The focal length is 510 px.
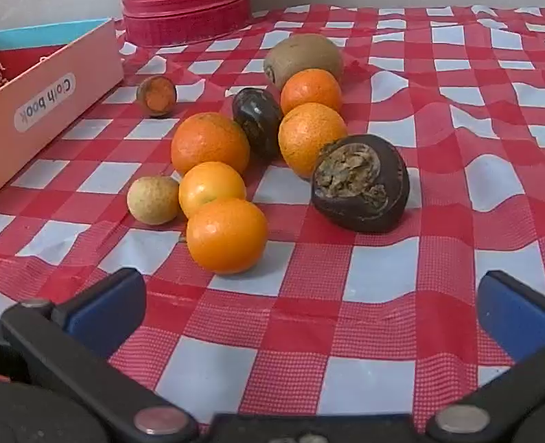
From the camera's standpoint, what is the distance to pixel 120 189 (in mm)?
287

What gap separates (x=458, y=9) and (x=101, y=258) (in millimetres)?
491

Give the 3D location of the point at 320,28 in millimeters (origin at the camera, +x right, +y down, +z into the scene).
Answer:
(49, -200, 504)

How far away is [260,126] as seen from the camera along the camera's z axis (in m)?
0.271

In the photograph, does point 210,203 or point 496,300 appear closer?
point 496,300

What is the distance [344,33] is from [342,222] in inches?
12.40

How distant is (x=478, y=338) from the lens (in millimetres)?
170

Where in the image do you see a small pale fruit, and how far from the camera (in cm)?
(152,199), 24.1 cm

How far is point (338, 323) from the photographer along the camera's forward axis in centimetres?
18.8

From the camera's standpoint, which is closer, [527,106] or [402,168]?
[402,168]

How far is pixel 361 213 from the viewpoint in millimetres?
219

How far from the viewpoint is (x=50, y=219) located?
0.881 feet

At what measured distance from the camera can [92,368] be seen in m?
0.072

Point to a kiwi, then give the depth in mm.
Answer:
(304, 58), 339 mm

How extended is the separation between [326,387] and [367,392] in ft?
0.045

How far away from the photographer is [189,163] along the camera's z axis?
259 millimetres

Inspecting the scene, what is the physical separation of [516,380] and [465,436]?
1.5 cm

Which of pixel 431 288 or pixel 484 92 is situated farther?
pixel 484 92

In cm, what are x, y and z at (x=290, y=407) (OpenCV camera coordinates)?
(0.5, 6.1, 16.0)
